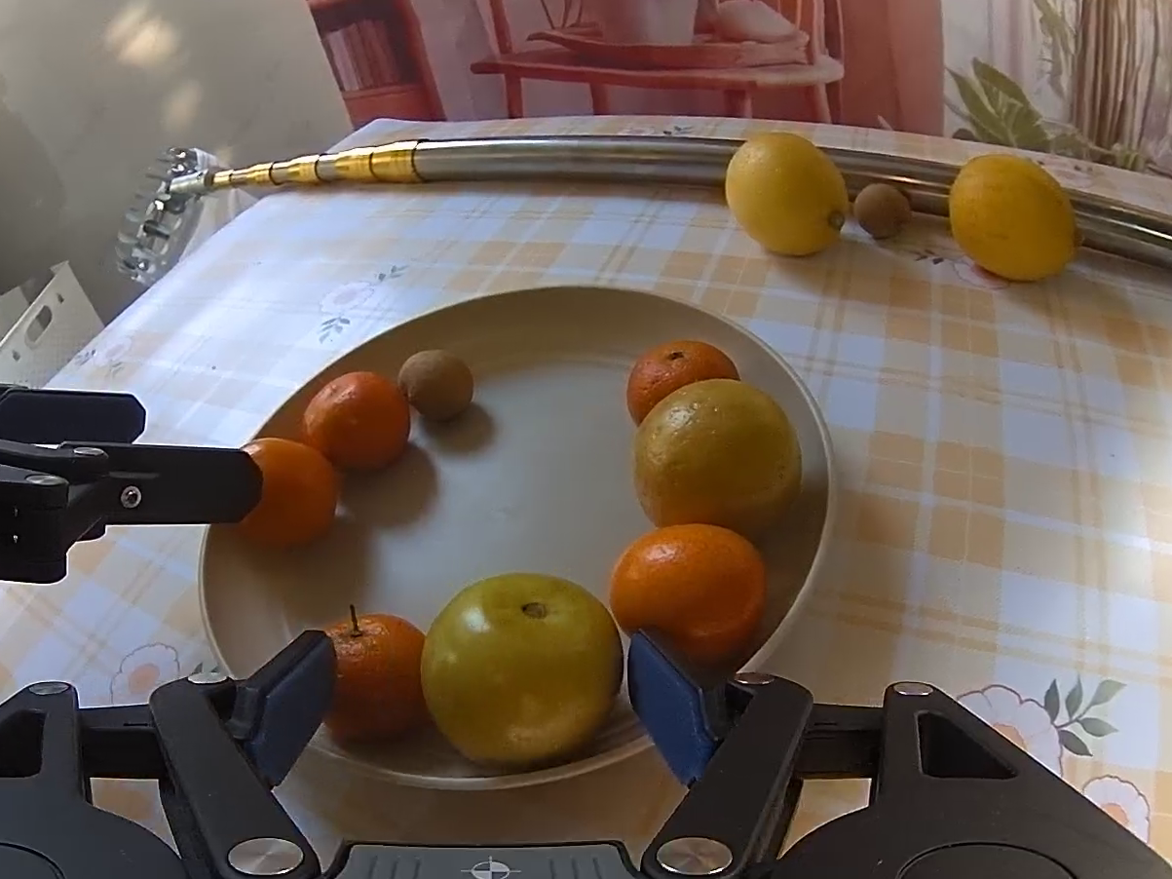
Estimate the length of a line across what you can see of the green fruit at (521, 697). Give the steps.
Actual size ~ 4.0 cm
Edge pixels: (521, 573), (521, 767)
Apparent size = 767 - 573 = 194 px
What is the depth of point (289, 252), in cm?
45.5
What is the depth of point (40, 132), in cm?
112.5
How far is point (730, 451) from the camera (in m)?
0.180
